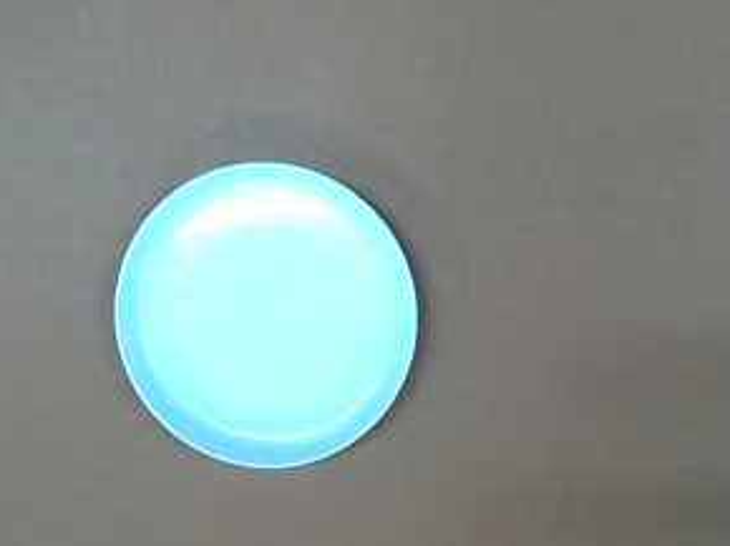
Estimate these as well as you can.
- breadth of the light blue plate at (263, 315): 18.5 cm
